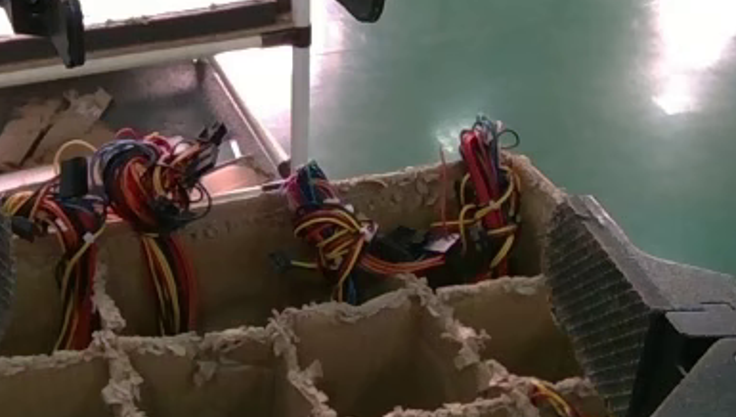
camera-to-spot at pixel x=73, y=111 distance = 5.3 ft
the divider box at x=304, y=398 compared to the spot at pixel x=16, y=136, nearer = the divider box at x=304, y=398
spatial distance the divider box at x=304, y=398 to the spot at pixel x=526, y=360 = 0.5 ft
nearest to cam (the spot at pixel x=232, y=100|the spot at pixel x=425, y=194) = the spot at pixel x=425, y=194
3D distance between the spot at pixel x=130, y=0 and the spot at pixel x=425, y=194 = 2.4 ft
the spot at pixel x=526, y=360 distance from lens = 1.7 ft
